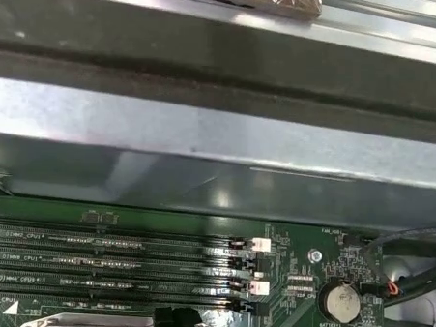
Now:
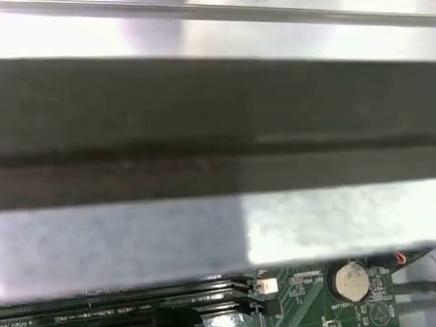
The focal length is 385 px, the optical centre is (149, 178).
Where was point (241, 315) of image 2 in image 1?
[230, 313]
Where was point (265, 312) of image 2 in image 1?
[253, 313]
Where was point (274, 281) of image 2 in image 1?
[266, 284]
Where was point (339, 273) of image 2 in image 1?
[332, 293]
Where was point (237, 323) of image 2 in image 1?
[226, 320]
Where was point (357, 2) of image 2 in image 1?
[392, 47]
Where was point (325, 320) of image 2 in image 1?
out of view
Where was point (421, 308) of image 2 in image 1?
out of view
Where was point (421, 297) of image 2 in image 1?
out of view
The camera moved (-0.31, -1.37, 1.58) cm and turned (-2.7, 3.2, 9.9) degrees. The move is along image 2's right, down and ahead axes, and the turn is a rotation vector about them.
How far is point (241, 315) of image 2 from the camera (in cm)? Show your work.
Same point in image 1: (230, 313)
Lens distortion: small
With the camera's turn undone = (230, 313) rotated by (2.7, -3.2, -9.9) degrees = (227, 278)
Parallax in y = 278 - 315 = -37 px
Pixels from centre = 278 - 178 = 100 px
Depth = (focal length * move down - pixels from centre * move ahead) / parallax = (385 * (-1.37) - 100 * 1.58) / (-37) = (-527.45 - 158) / (-37) = -685.45 / (-37) = 18.5 cm
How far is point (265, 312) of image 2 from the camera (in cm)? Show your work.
Same point in image 1: (253, 313)
Lens distortion: small
With the camera's turn undone = (253, 313) rotated by (2.7, -3.2, -9.9) degrees = (248, 274)
Parallax in y = 274 - 312 = -38 px
Pixels from centre = 274 - 178 = 96 px
Depth = (focal length * move down - pixels from centre * move ahead) / parallax = (385 * (-1.37) - 96 * 1.58) / (-38) = (-527.45 - 151.68) / (-38) = -679.13 / (-38) = 17.9 cm
